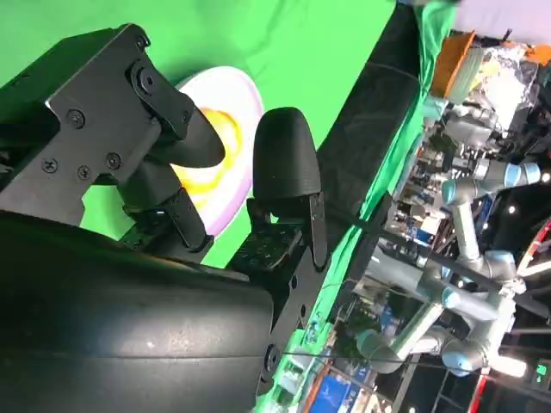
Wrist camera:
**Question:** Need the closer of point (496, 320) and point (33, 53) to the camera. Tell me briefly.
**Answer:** Looks like point (33, 53).

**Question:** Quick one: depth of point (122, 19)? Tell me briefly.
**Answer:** Approximately 23.8 cm.

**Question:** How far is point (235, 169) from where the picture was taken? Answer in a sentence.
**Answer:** It's roughly 41.4 cm from the lens.

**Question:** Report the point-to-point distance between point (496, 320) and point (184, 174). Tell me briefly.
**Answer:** ~129.1 cm

